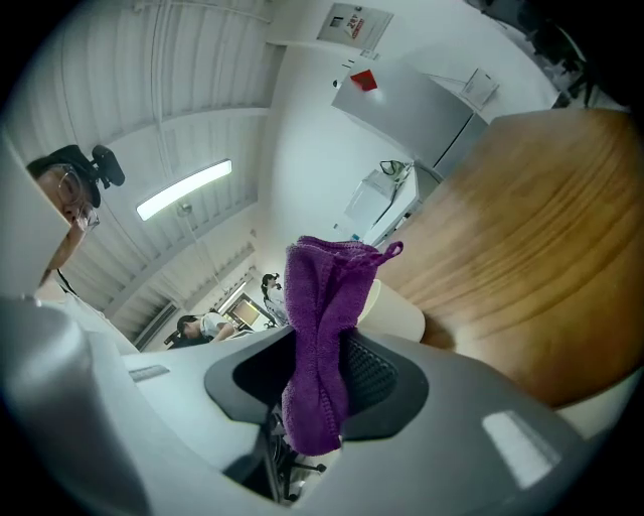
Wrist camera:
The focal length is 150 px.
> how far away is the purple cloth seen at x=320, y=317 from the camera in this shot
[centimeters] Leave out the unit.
9.3
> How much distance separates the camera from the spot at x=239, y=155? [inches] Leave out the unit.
80.0
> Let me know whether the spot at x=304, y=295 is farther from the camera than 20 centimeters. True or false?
false
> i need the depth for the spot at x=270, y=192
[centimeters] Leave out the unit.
272.1
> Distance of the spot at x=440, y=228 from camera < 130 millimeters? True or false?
false
